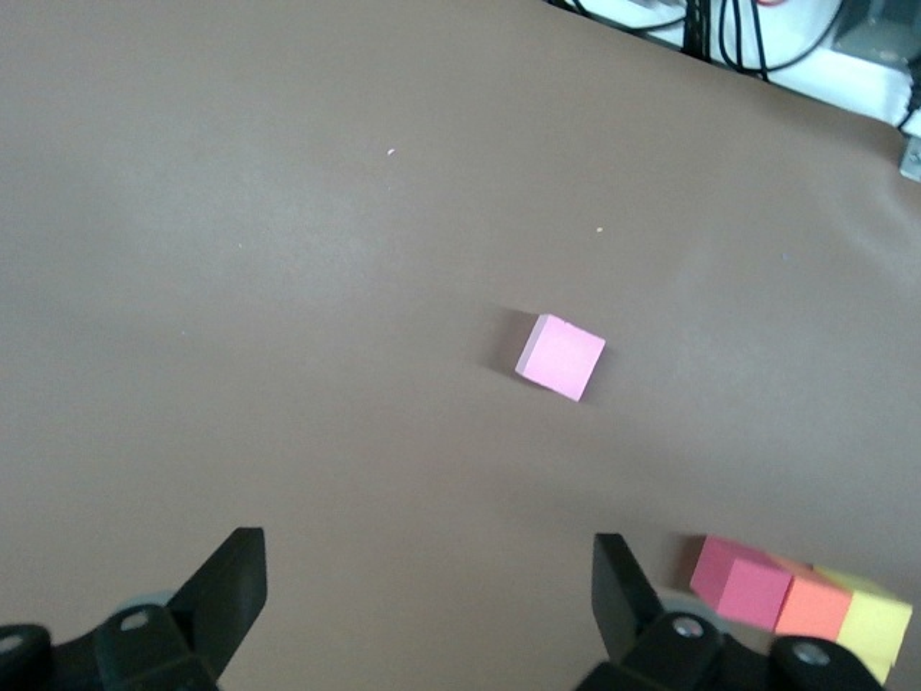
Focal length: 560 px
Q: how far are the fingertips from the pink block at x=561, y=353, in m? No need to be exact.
0.37 m

